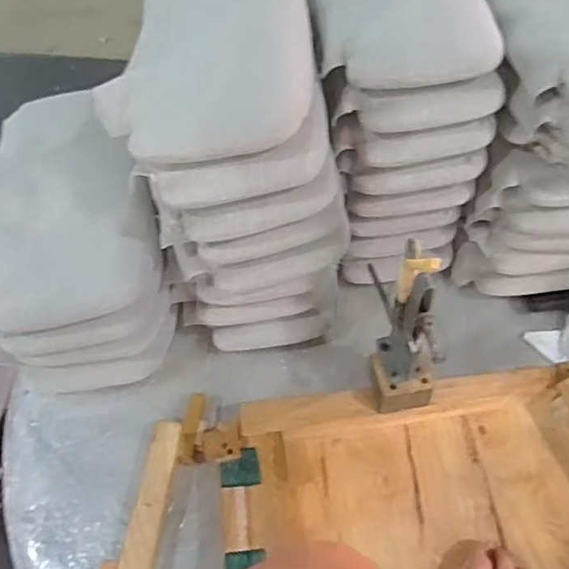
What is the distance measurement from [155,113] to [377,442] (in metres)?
0.519

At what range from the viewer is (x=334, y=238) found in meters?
0.744

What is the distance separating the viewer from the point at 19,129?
870 mm

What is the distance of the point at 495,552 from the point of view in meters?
0.696

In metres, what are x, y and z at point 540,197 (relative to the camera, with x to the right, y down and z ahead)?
(0.344, -0.119, 0.761)

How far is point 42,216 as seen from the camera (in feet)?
2.548

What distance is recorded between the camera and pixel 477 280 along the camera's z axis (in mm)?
930

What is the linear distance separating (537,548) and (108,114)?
2.378ft

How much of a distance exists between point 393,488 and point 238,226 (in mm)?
405

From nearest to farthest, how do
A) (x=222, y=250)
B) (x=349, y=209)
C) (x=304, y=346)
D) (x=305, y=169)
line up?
1. (x=305, y=169)
2. (x=222, y=250)
3. (x=349, y=209)
4. (x=304, y=346)

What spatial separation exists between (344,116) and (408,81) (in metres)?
0.095

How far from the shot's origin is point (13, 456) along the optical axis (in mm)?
850

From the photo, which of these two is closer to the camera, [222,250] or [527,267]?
[222,250]

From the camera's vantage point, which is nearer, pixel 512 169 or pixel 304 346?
pixel 512 169

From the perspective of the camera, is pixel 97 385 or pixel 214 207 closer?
pixel 214 207

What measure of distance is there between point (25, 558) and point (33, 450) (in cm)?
13.5

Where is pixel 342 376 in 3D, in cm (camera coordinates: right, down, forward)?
(9.0, 13.7, 89.7)

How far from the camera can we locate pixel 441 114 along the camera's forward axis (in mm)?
703

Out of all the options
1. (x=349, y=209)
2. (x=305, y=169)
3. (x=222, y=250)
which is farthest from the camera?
(x=349, y=209)

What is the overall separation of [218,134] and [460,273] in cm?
52.1

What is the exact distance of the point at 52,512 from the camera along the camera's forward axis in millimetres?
779

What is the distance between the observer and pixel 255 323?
861 mm

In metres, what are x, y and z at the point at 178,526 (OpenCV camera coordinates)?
(-0.135, 0.306, 0.764)
